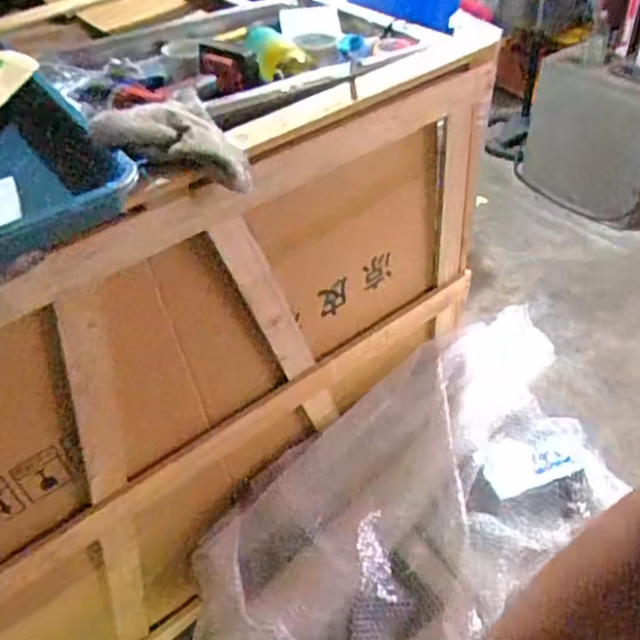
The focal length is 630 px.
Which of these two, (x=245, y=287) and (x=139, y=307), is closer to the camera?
(x=139, y=307)

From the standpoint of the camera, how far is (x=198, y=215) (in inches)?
32.50

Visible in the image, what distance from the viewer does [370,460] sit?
126.1 cm

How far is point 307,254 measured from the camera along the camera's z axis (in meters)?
1.042

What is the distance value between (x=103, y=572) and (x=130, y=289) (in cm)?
57.0

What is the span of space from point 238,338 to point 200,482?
28.8 cm

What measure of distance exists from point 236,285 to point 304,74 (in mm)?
323

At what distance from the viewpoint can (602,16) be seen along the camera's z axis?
2.251 m

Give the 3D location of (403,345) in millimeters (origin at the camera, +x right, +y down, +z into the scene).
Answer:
(173, 53, 1300)

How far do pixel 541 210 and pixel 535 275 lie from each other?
332mm

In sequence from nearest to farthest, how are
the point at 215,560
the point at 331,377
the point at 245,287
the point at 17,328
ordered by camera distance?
the point at 17,328
the point at 245,287
the point at 215,560
the point at 331,377

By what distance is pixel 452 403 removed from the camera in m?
1.353

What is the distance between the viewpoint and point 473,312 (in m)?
2.072

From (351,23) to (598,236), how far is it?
149.8 cm

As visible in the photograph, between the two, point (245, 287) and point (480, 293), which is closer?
point (245, 287)

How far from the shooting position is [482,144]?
2624 millimetres

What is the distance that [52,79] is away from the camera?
1.048m

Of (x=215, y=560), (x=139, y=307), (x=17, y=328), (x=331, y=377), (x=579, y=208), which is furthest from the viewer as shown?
(x=579, y=208)

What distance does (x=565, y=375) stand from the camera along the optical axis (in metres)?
1.798

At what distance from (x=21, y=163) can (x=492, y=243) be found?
1.840 meters

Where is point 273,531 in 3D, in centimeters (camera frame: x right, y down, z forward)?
(-8.0, 36.8, 109.8)

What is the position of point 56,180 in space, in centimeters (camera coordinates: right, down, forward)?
(-32.4, -17.1, 77.9)

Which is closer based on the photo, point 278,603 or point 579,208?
point 278,603
